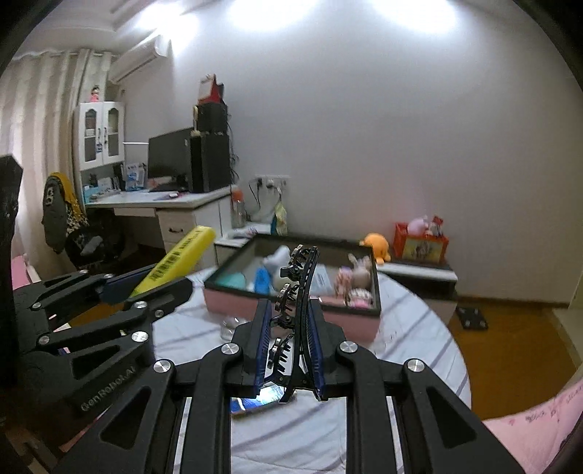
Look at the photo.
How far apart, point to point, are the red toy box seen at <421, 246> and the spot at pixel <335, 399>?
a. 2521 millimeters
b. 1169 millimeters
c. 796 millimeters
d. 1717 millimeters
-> b.
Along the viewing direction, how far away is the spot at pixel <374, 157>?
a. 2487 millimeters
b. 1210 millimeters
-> b.
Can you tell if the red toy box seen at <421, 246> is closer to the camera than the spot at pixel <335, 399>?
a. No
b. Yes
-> a.
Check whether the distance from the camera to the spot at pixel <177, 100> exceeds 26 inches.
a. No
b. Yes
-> b.
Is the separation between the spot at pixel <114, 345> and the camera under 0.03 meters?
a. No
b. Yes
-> a.
